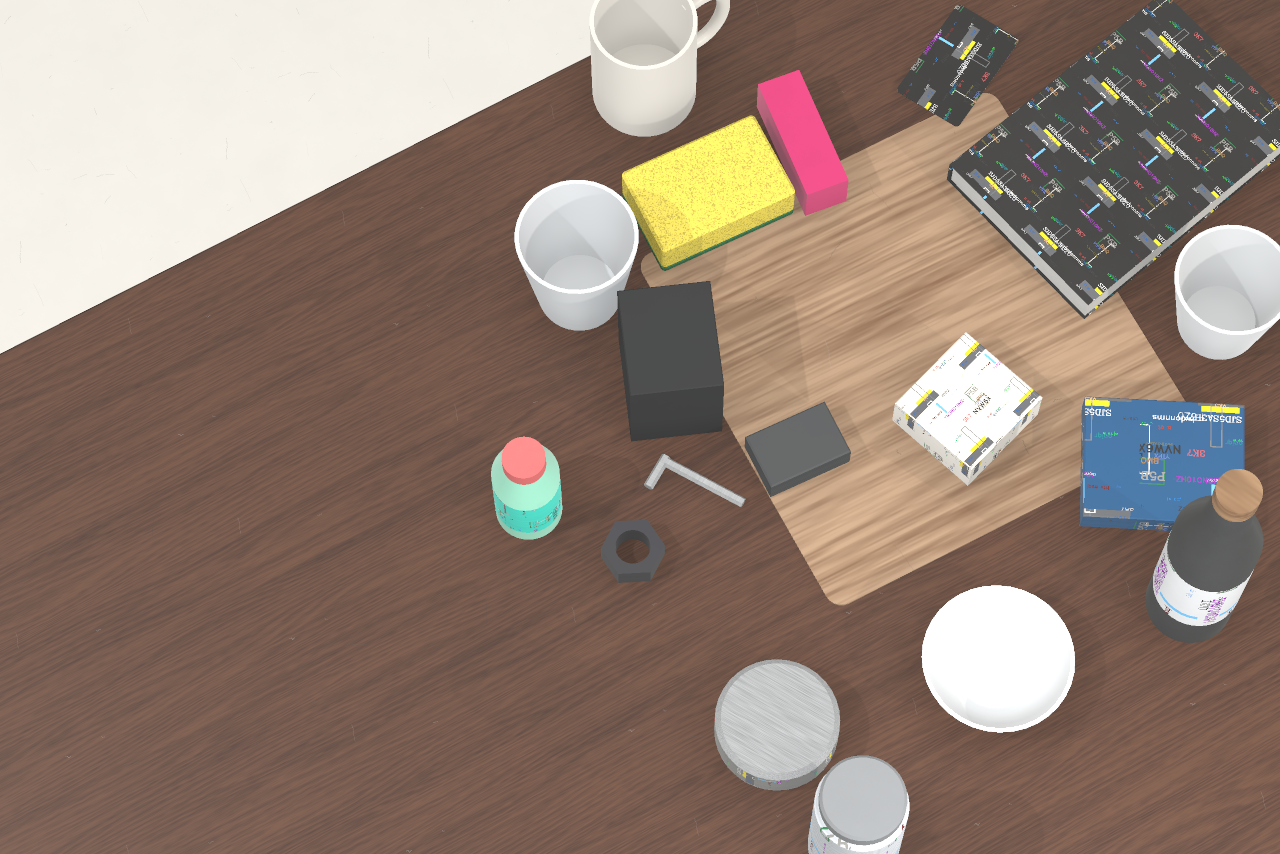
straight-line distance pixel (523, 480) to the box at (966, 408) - 1.1 ft
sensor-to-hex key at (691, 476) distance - 8.2 ft
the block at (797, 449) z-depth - 8.1 ft
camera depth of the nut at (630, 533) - 8.1 ft
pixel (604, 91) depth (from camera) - 8.3 ft
